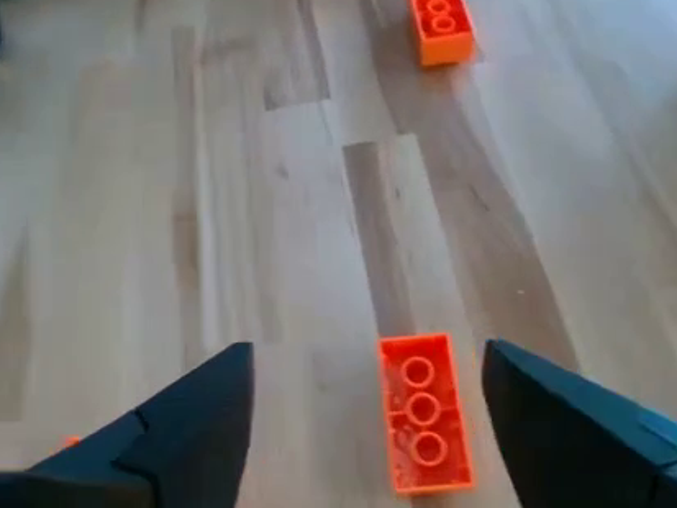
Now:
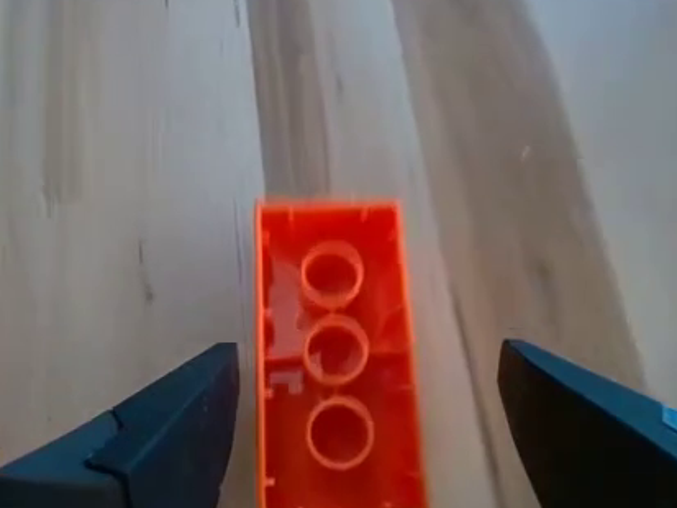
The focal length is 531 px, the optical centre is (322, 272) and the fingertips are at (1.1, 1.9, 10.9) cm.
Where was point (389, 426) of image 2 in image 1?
[453, 445]
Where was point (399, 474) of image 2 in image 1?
[458, 467]
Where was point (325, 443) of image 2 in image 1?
[422, 453]
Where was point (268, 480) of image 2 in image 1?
[396, 471]
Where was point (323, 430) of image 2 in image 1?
[420, 447]
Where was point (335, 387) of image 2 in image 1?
[424, 426]
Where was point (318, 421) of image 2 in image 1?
[418, 443]
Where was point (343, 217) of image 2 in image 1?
[421, 343]
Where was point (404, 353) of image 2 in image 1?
[456, 409]
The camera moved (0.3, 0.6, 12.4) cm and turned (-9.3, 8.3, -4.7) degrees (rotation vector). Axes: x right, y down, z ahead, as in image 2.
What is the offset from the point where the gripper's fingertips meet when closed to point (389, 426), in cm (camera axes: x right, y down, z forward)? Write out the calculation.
Match in image 1: (453, 445)
Lens distortion: small
Without the rotation = (453, 445) rotated by (9.3, -8.3, 4.7) degrees = (360, 357)
Shift in y = 357 - 426 = -69 px
Pixels from centre = 357 - 272 = 85 px
Depth = (focal length * move down - pixels from centre * move ahead) / shift = (531 * 0.6 - 85 * 12.4) / (-69) = (318.6 - 1054) / (-69) = -735.4 / (-69) = 10.7 cm
Right of the camera = (x - centre x) * depth / focal length = (389 - 322) * 10.7 / 531 = 1.4 cm
Down from the camera = (y - centre y) * depth / focal length = (426 - 272) * 10.7 / 531 = 3.1 cm
From the fingertips = (right, down, depth) - fingertips = (1.4, 3.1, 10.7) - (1.1, 1.9, 10.9) = (0.3, 1.2, -0.2) cm
Between the fingers? maybe
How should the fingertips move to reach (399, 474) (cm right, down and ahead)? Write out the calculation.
Match in image 1: (458, 467)
Lens distortion: small
Without the rotation = (458, 467) rotated by (9.3, -8.3, 4.7) degrees = (362, 377)
Shift in y = 377 - 474 = -97 px
Pixels from centre = 377 - 272 = 105 px
Depth = (focal length * move down - pixels from centre * move ahead) / shift = (531 * 0.6 - 105 * 12.4) / (-97) = (318.6 - 1302) / (-97) = -983.4 / (-97) = 10.1 cm
Right of the camera = (x - centre x) * depth / focal length = (399 - 322) * 10.1 / 531 = 1.5 cm
Down from the camera = (y - centre y) * depth / focal length = (474 - 272) * 10.1 / 531 = 3.8 cm
From the fingertips = (right, down, depth) - fingertips = (1.5, 3.8, 10.1) - (1.1, 1.9, 10.9) = (0.4, 1.9, -0.8) cm
Between the fingers? maybe
